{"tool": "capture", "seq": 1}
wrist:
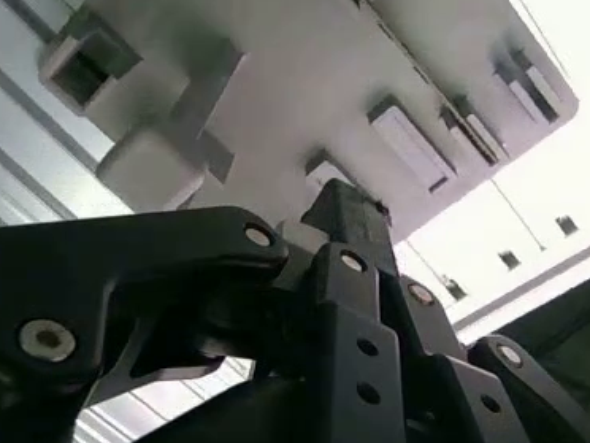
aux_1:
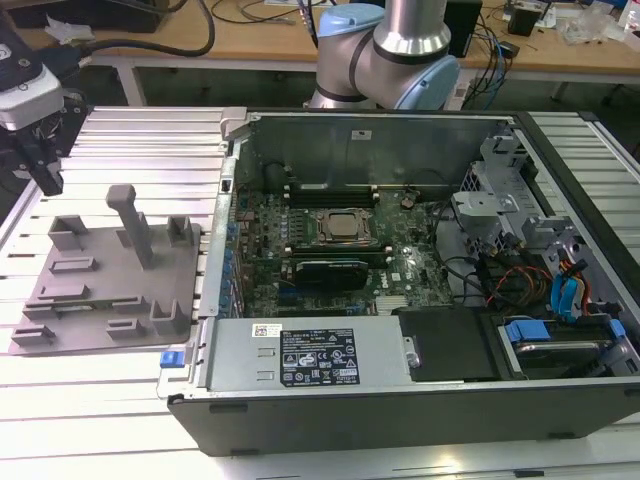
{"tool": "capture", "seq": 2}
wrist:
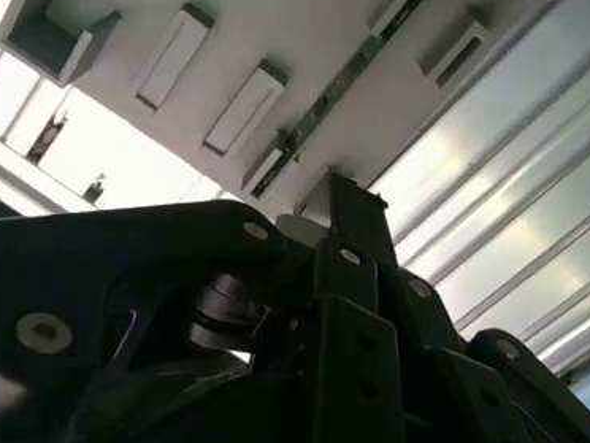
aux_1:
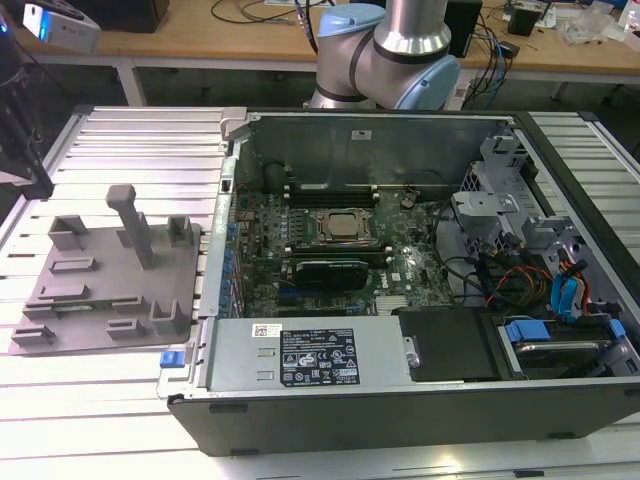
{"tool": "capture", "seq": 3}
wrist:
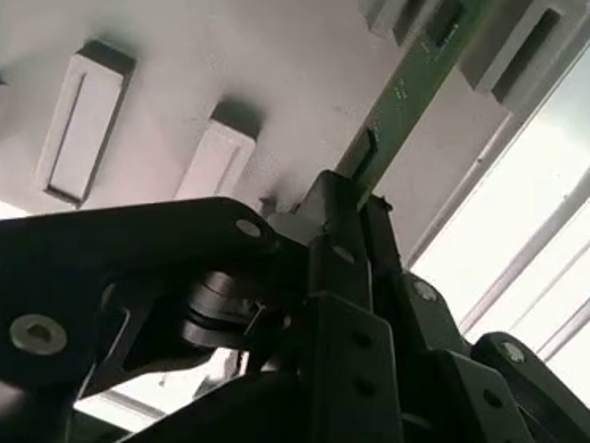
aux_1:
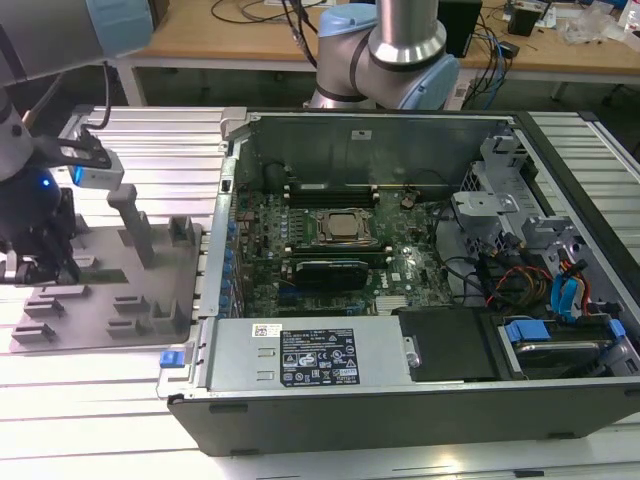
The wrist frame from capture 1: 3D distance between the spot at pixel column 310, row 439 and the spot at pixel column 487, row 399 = 3.5cm
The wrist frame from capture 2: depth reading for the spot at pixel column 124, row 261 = 9.4cm
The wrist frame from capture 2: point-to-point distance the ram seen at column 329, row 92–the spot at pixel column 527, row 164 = 12.3cm
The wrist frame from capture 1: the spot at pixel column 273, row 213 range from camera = 37.7cm
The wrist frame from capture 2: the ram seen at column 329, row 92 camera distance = 33.8cm
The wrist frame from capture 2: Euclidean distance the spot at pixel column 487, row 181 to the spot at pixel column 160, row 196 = 19.6cm
